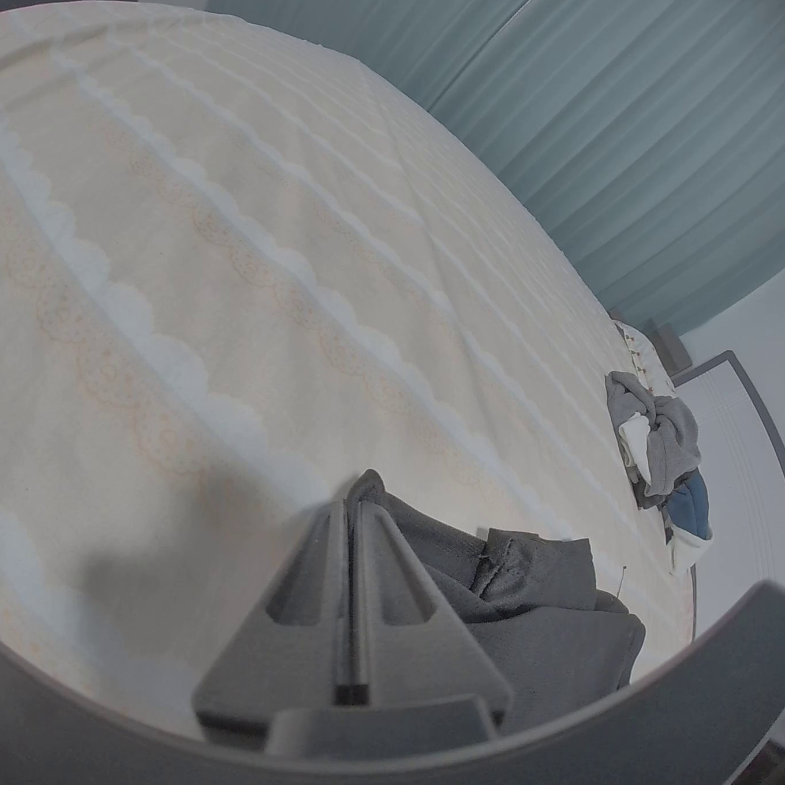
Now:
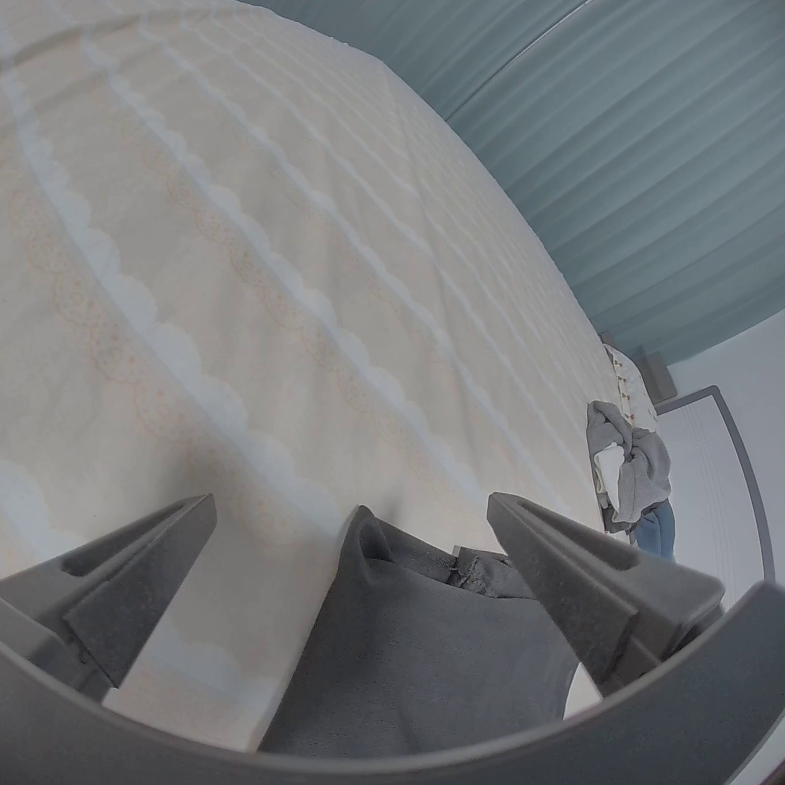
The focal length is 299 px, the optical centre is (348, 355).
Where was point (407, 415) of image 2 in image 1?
[405, 379]
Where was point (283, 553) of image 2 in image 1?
[256, 542]
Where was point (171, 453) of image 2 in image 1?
[115, 418]
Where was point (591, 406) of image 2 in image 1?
[609, 377]
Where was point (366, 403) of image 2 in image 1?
[354, 364]
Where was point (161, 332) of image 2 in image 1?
[113, 291]
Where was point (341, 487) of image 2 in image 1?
[330, 459]
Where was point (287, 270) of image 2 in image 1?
[257, 230]
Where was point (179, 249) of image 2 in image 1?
[138, 214]
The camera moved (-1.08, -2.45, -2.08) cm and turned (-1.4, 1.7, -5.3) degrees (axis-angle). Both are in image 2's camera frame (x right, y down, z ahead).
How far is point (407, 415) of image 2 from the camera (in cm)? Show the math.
Same point in image 1: (405, 379)
Lens distortion: small
With the camera's turn undone = (405, 379) rotated by (1.4, -1.7, 5.3) degrees = (394, 376)
Disparity in y = 376 - 415 = -39 px
Pixels from centre = 376 - 355 = 21 px
Depth = (focal length * move down - pixels from centre * move ahead) / disparity = (299 * (-2.45) - 21 * (-2.08)) / (-39) = (-732.55 - (-43.68)) / (-39) = -688.87 / (-39) = 17.7 cm
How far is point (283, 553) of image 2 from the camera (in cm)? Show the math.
Same point in image 1: (256, 542)
Lens distortion: too large to triangulate
Depth ≈ 10.3 cm
